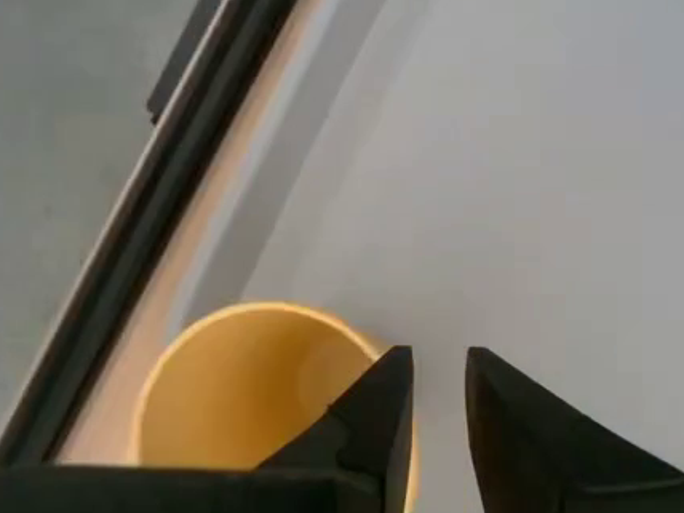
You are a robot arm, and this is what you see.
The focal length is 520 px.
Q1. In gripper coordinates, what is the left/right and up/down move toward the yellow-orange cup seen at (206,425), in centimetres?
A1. Move the gripper 7.0 cm left and 4.7 cm down.

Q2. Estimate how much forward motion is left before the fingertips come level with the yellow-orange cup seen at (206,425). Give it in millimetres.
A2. About 45 mm.

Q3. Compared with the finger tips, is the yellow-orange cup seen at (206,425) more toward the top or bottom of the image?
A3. The yellow-orange cup seen at (206,425) is nearer the bottom of the image than the finger tips.

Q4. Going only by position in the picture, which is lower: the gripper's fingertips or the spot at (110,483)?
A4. In the picture, the spot at (110,483) appears lower than the gripper's fingertips.

